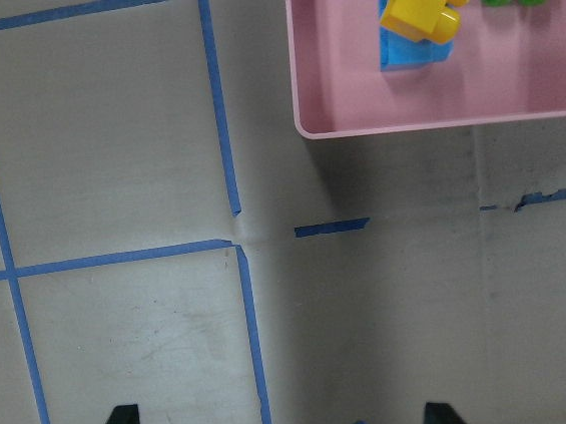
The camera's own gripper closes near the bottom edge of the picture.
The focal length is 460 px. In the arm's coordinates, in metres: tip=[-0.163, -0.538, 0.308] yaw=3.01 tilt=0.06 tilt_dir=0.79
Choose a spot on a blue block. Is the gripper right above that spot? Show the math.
Blue block: pixel (402, 54)
Spot straight below the gripper: (272, 249)
Error right in the picture ≈ 0.114 m
Error up in the picture ≈ 0.180 m
Picture right, in the arm's axes = (cos(yaw), sin(yaw)) = (cos(3.01), sin(3.01)) = (-0.991, 0.131)
Picture up, in the arm's axes = (-sin(yaw), cos(yaw)) = (-0.131, -0.991)
Move = error right * picture right + error up * picture up = 0.114 * (-0.991, 0.131) + 0.180 * (-0.131, -0.991) = (-0.137, -0.163) m
New position = tip + move = (-0.163, -0.538) + (-0.137, -0.163) = (-0.300, -0.701) m
Length of the move = sqrt((-0.137)^2 + (-0.163)^2) = 0.213 m
Lined up (within 0.02 m)? 0.213 >= 0.02, so no
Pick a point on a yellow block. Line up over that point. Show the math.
Yellow block: pixel (418, 20)
Spot straight below the gripper: (272, 249)
Error right in the picture ≈ 0.116 m
Error up in the picture ≈ 0.198 m
Picture right, in the arm's axes = (cos(yaw), sin(yaw)) = (cos(3.01), sin(3.01)) = (-0.991, 0.131)
Picture up, in the arm's axes = (-sin(yaw), cos(yaw)) = (-0.131, -0.991)
Move = error right * picture right + error up * picture up = 0.116 * (-0.991, 0.131) + 0.198 * (-0.131, -0.991) = (-0.141, -0.181) m
New position = tip + move = (-0.163, -0.538) + (-0.141, -0.181) = (-0.304, -0.719) m
Length of the move = sqrt((-0.141)^2 + (-0.181)^2) = 0.229 m
Lined up already (within 0.02 m)? 0.229 >= 0.02, so no
